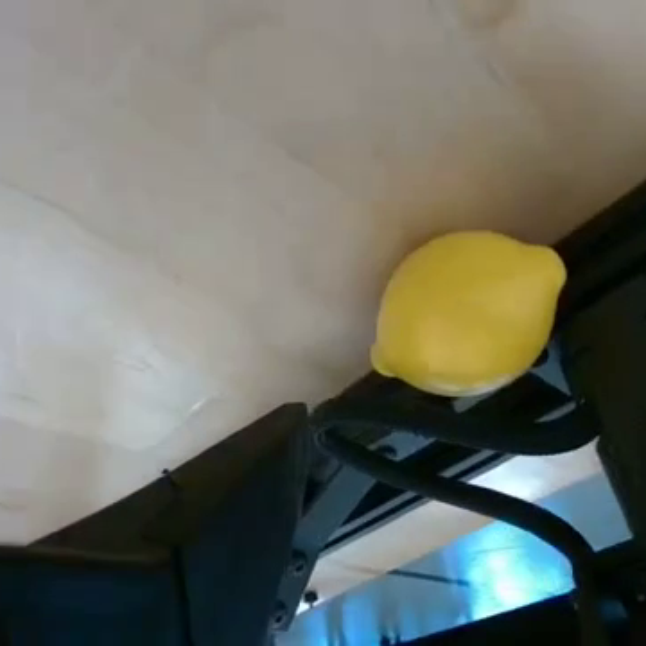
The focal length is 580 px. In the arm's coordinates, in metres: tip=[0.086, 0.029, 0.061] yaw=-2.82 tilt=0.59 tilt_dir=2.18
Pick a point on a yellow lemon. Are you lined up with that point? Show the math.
Yellow lemon: at (469, 298)
Going straight down, the gripper lands at: (388, 162)
Offset right in the picture: about 0.017 m
Offset up in the picture: about -0.022 m
Picture right, in the arm's axes = (cos(yaw), sin(yaw)) = (cos(-2.82), sin(-2.82)) = (-0.949, -0.316)
Picture up, in the arm's axes = (-sin(yaw), cos(yaw)) = (0.316, -0.949)
Move = offset right * picture right + offset up * picture up = 0.017 * (-0.949, -0.316) + (-0.022) * (0.316, -0.949) = (-0.023, 0.016) m
Target = tip + move = (0.086, 0.029) + (-0.023, 0.016) = (0.063, 0.045) m
Length of the move = sqrt((-0.023)^2 + 0.016^2) = 0.028 m
Lined up (within 0.02 m)? 0.028 >= 0.02, so no
